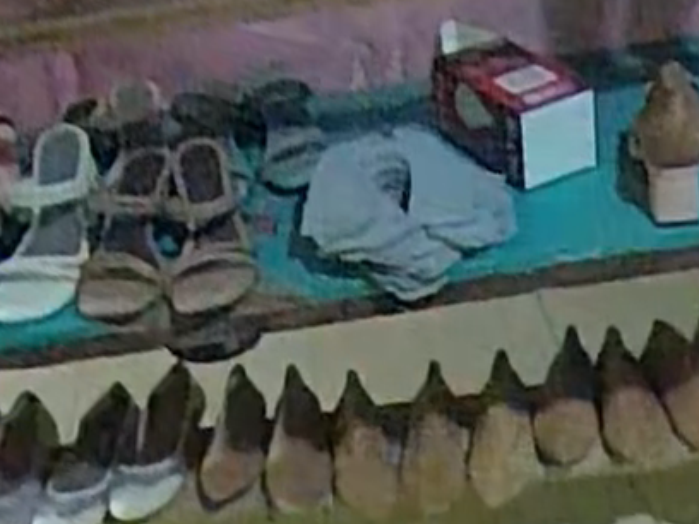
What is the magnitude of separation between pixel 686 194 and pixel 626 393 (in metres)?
0.422

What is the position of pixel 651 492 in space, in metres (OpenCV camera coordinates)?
(0.465, 0.355, 1.971)

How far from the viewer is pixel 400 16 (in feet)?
5.790

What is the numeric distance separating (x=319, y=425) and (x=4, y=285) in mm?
601

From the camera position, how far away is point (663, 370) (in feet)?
5.960

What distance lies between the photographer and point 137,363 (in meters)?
1.855

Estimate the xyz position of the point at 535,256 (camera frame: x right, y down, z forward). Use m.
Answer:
(0.196, -0.006, 1.355)

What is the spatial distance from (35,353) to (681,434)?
904 millimetres

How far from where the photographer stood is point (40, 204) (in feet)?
4.819

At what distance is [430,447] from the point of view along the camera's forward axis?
5.812 ft

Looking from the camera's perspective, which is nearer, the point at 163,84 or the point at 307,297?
the point at 307,297

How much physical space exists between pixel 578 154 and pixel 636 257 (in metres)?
0.200

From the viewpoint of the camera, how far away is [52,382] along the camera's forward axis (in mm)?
1940

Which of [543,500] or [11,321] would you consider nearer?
[11,321]

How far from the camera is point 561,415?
1.712 meters

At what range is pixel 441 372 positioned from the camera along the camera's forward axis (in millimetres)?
1834

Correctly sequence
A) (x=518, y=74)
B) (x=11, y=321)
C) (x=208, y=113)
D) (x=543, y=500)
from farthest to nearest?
(x=543, y=500) → (x=208, y=113) → (x=518, y=74) → (x=11, y=321)

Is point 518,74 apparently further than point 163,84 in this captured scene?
No

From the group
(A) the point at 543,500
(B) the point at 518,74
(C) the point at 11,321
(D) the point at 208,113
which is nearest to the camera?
(C) the point at 11,321

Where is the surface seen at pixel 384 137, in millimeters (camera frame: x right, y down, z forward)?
(42, -149, 1549)

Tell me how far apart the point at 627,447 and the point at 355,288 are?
51.3cm

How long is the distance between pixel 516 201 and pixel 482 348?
45.0 centimetres

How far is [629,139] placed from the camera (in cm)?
145.6
